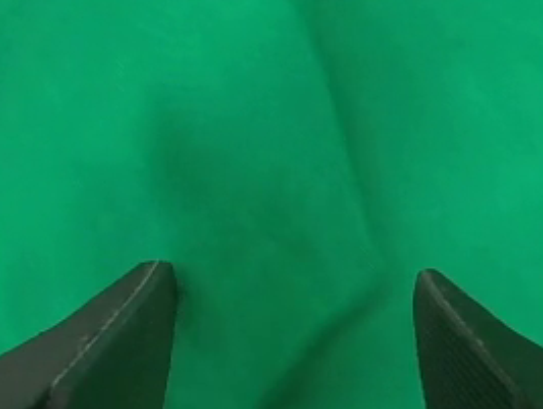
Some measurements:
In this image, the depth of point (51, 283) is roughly 17.8 cm.
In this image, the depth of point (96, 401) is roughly 9.5 cm.
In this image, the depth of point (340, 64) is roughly 16.2 cm.
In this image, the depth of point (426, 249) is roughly 17.3 cm.
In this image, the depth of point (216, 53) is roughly 16.0 cm.
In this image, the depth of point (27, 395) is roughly 8.6 cm.
